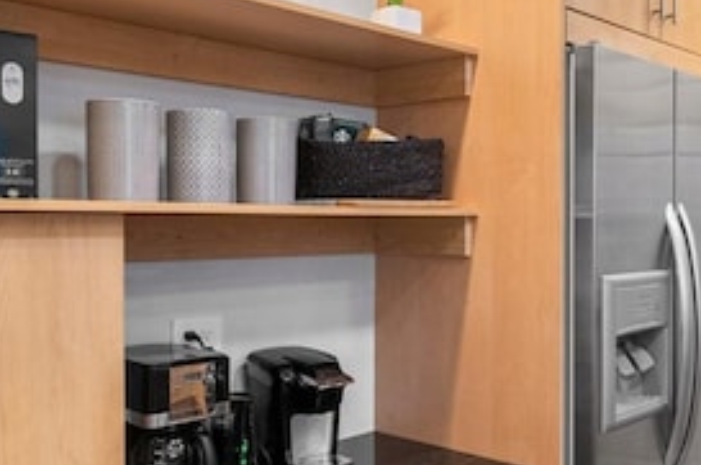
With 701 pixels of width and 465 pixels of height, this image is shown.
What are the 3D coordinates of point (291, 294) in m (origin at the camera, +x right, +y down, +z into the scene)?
(-0.14, 0.16, 2.15)

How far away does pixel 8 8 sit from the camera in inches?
66.4

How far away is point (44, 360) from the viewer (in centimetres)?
139

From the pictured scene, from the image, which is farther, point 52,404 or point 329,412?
point 329,412

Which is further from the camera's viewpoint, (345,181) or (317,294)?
(317,294)

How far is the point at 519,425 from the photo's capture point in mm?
1989

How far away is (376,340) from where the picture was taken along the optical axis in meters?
2.35

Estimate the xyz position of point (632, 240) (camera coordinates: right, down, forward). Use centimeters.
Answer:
(72, 2, 199)

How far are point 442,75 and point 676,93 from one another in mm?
639

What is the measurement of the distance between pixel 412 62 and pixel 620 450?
1143mm

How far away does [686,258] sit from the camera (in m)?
2.09

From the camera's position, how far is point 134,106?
63.9 inches

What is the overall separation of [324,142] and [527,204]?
20.3 inches

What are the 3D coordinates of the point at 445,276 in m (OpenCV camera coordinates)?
(0.26, 0.12, 2.18)

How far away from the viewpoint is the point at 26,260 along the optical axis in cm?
138

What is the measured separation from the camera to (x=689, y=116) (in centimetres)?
218

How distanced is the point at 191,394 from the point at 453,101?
3.34 ft

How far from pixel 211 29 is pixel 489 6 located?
70 centimetres

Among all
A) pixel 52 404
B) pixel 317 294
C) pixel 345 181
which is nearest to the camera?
pixel 52 404

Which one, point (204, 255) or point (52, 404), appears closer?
point (52, 404)

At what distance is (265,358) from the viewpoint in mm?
1995

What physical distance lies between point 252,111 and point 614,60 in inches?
35.5

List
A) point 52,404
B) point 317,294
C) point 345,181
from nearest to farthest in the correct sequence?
point 52,404
point 345,181
point 317,294
